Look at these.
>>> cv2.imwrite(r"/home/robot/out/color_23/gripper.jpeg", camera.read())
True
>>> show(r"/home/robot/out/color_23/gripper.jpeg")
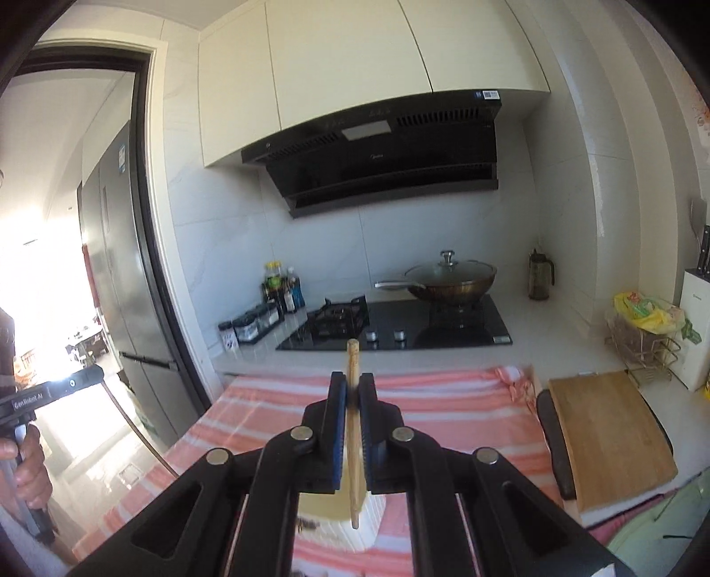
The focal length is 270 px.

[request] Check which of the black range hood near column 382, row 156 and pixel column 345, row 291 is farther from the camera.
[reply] pixel column 345, row 291
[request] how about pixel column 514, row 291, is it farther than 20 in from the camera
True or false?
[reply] true
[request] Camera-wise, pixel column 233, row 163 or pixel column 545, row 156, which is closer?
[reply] pixel column 545, row 156
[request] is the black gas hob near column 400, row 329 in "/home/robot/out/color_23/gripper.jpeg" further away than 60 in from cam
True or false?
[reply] false
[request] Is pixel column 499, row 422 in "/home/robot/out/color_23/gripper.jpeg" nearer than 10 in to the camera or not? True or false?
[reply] false
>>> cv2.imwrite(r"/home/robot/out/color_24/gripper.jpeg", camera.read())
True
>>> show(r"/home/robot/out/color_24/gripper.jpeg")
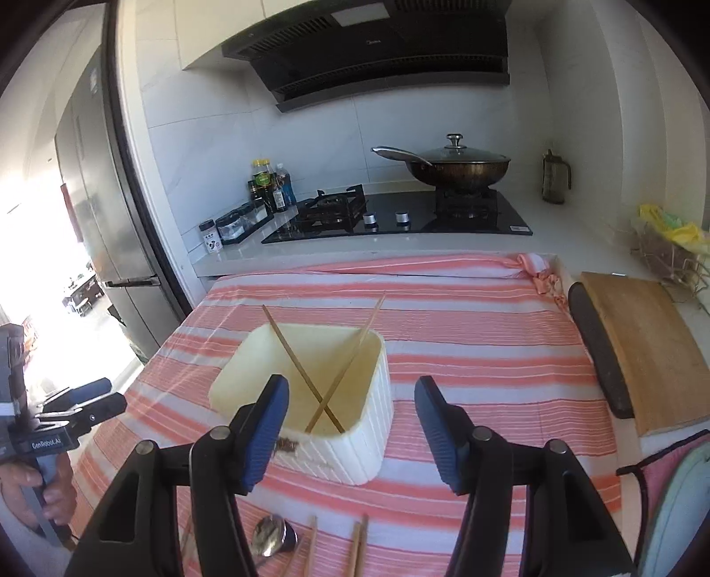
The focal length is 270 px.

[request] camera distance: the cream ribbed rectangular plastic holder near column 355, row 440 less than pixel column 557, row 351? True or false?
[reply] true
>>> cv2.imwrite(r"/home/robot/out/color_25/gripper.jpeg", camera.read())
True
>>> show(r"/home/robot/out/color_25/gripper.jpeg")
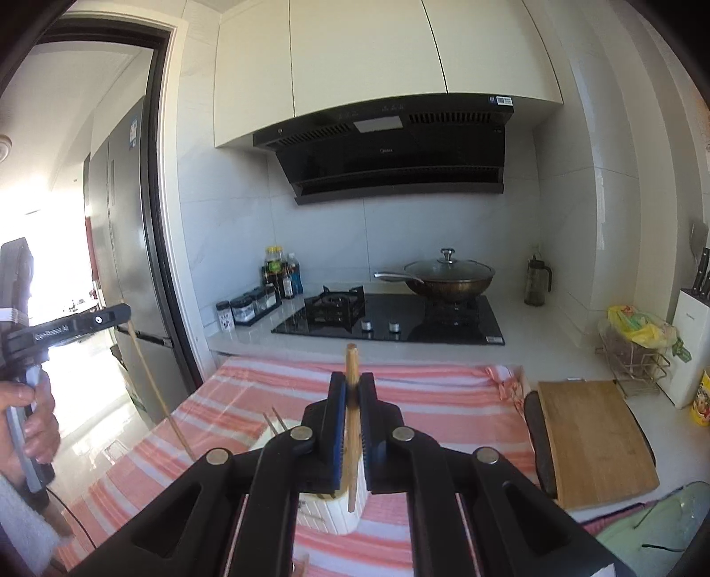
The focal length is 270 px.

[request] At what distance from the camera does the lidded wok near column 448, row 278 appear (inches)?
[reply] 30.3
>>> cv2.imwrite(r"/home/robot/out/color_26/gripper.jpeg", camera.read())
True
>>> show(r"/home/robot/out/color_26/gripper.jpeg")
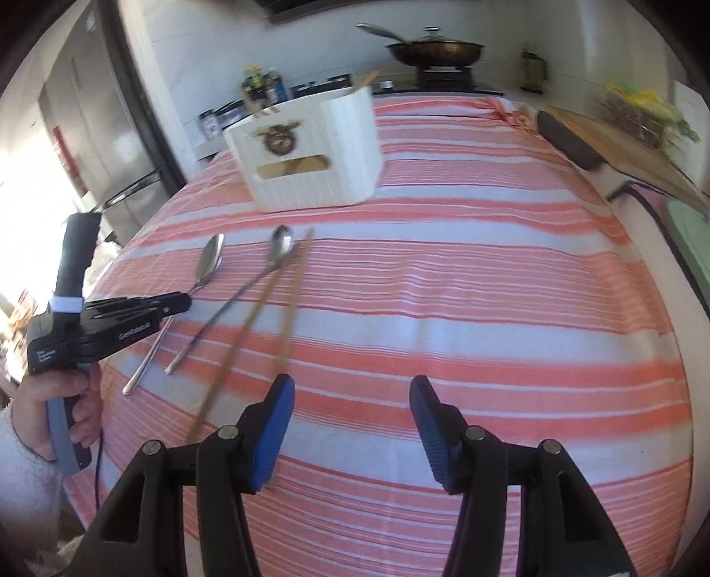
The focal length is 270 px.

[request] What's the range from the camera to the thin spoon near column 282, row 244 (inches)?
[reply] 9.6
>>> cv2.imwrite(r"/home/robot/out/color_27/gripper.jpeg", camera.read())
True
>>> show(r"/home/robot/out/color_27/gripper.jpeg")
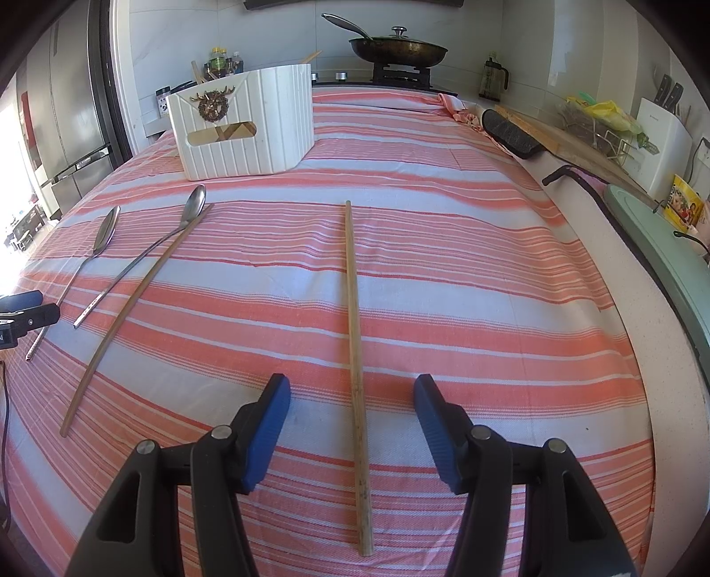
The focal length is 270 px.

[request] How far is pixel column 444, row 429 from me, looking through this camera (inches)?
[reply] 3.1
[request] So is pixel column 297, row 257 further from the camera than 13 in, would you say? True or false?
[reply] false
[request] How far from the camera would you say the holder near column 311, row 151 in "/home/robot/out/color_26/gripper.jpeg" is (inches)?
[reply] 9.8
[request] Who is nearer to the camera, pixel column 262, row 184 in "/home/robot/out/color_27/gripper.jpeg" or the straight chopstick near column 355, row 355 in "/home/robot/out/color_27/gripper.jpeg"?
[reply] straight chopstick near column 355, row 355 in "/home/robot/out/color_27/gripper.jpeg"
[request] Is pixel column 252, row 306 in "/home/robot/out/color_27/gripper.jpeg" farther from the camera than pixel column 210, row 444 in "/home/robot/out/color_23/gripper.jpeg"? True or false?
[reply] false
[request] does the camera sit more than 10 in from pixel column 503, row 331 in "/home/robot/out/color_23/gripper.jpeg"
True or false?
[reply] true
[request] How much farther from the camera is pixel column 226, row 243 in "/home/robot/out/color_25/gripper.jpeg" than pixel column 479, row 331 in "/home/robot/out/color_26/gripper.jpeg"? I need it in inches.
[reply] 33.3
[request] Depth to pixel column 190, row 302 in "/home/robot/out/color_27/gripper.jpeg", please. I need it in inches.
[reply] 6.1
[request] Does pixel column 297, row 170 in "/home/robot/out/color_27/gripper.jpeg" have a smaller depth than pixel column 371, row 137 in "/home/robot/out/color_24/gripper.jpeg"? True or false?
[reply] true
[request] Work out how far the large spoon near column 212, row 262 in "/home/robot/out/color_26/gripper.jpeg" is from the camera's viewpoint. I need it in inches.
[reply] 10.3
